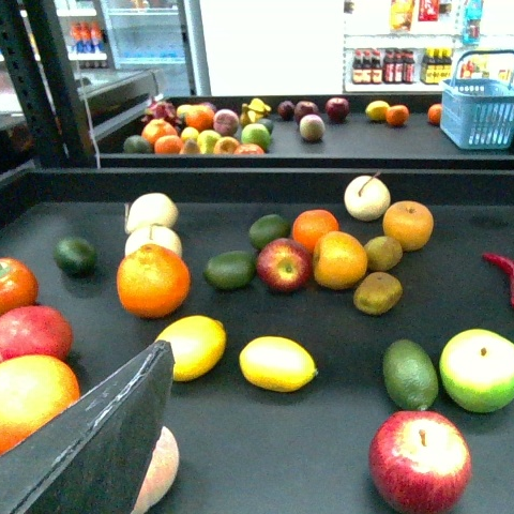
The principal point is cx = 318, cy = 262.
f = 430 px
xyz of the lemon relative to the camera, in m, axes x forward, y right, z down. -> (0.470, -0.045, 0.112)
